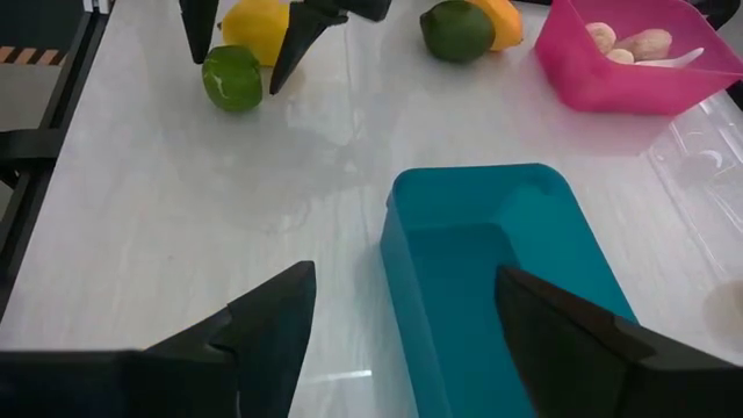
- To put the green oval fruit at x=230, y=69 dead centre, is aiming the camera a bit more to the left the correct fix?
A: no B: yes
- B
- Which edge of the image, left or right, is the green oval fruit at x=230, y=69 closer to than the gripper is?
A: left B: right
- A
